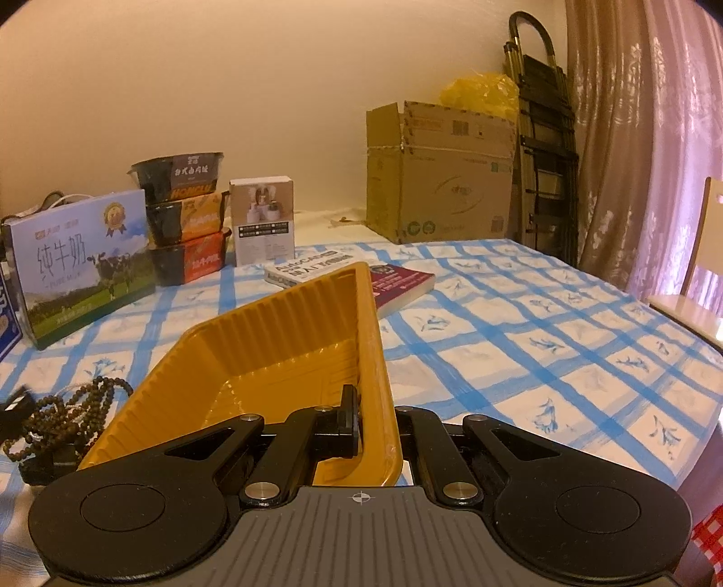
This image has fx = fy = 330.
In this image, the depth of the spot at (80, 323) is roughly 41.8 cm.
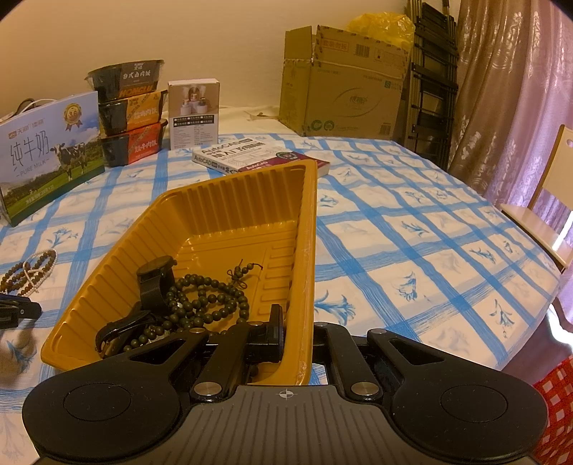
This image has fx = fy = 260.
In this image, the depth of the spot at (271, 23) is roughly 93.1 cm.
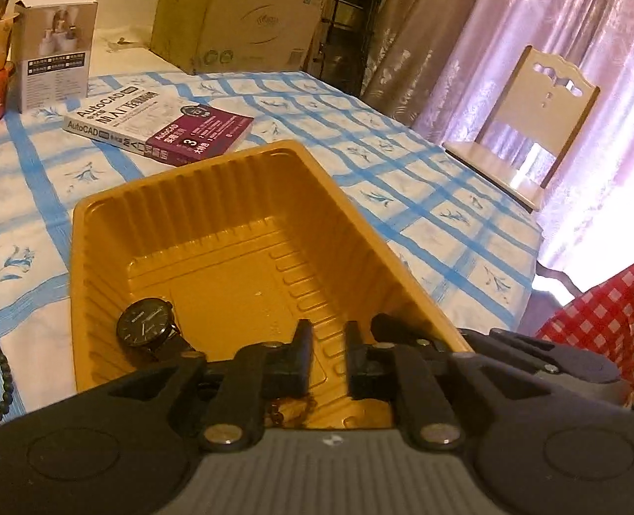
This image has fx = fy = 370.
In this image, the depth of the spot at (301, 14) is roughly 86.5 cm.
